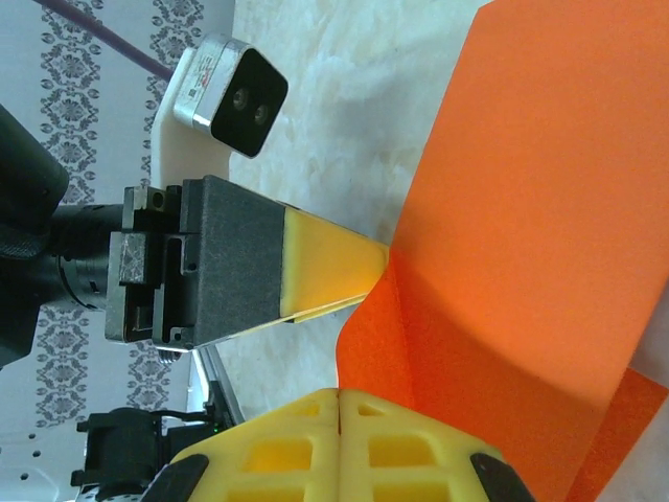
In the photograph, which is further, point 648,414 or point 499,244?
point 499,244

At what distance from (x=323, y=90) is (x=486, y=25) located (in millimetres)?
157

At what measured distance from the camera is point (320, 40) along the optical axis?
297 mm

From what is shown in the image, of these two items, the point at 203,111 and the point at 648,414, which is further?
the point at 203,111

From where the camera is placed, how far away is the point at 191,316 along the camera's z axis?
153mm

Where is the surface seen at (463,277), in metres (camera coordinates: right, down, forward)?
(0.042, 0.007, 0.135)

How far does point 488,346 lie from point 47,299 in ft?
0.69

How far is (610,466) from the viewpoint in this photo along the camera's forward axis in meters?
0.10

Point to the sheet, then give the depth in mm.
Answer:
[544,209], 115 mm

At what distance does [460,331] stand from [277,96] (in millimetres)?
143

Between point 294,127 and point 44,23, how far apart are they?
1.511 feet

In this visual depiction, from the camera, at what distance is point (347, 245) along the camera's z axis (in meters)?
0.14

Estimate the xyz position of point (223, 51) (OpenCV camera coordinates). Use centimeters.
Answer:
(-4.8, -8.7, 17.4)

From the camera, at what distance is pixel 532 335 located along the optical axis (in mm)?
112

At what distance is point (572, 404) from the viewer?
0.335 ft

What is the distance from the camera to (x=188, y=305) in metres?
0.15

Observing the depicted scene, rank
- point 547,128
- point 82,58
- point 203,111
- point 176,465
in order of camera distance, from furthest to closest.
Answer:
point 82,58 → point 203,111 → point 547,128 → point 176,465

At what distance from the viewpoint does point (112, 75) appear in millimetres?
589
